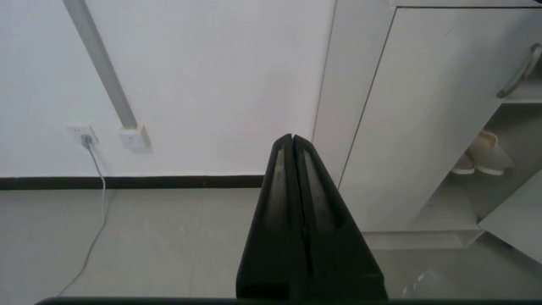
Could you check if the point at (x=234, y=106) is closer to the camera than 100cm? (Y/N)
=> Y
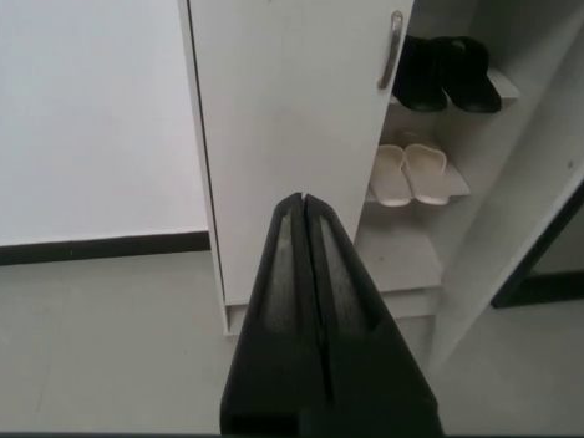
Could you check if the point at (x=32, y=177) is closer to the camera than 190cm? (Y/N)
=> Y
